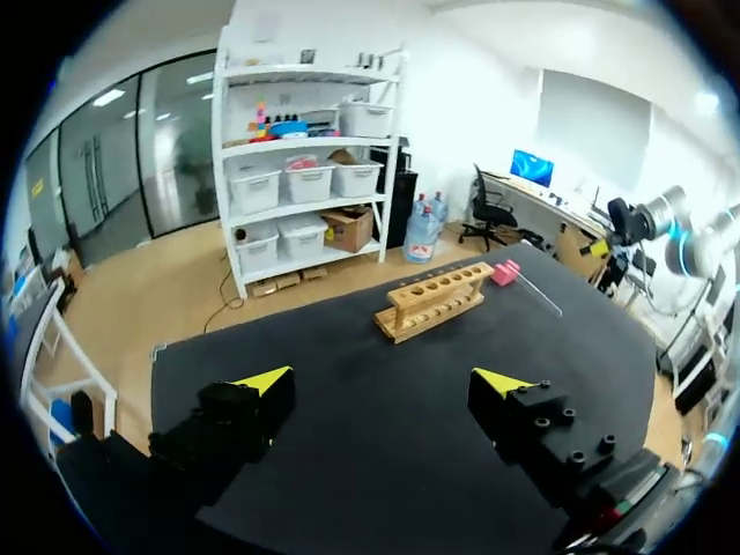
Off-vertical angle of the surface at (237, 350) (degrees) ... 90 degrees
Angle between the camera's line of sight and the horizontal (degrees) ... 35 degrees
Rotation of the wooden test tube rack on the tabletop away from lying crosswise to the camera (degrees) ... 29 degrees
